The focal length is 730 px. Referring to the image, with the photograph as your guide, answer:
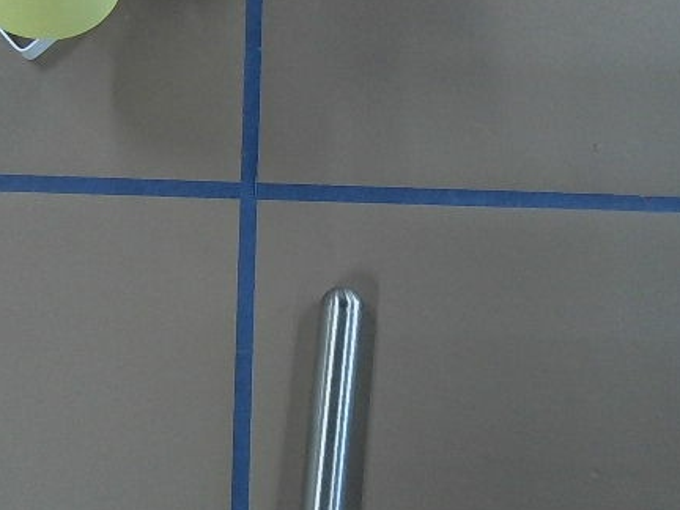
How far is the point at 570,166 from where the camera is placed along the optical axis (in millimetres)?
442

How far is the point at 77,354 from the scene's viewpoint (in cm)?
40.5

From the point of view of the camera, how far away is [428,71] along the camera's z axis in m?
0.438

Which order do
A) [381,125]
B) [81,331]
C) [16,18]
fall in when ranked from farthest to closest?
[381,125]
[81,331]
[16,18]

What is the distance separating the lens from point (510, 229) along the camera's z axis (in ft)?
1.429

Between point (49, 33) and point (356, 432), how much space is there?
26.2cm

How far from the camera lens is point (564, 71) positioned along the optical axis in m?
0.446

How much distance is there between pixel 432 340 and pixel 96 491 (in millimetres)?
208

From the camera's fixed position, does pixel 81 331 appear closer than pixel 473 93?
Yes

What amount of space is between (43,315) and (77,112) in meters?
0.118

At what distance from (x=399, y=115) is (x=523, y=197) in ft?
0.287

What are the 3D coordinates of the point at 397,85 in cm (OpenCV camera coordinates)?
(3.4, -9.9, 43.5)

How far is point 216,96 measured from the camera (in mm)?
424

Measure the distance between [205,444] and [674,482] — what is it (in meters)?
0.273

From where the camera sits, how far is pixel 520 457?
42.6 centimetres

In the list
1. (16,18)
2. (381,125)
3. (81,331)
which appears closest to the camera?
(16,18)

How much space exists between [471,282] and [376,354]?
0.228ft

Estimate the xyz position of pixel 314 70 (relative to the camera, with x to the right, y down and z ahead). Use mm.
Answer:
(-15, -108, 431)

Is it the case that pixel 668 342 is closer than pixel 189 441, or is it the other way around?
pixel 189 441

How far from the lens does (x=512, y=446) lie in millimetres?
426

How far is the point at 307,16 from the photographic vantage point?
43.3 cm

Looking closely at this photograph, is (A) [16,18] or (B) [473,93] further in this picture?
(B) [473,93]

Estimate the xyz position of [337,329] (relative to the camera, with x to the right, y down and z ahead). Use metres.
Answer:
(-0.001, 0.041, 0.405)
